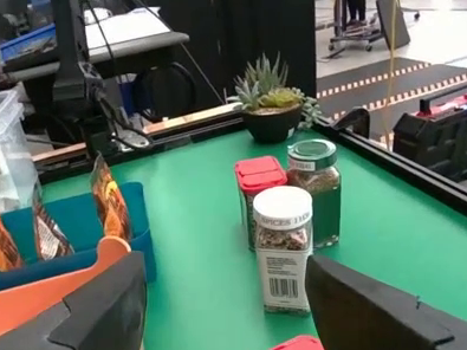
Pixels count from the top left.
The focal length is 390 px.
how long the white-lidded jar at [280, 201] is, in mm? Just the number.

109

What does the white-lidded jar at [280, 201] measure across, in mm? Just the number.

43

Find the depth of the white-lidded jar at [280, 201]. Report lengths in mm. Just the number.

297

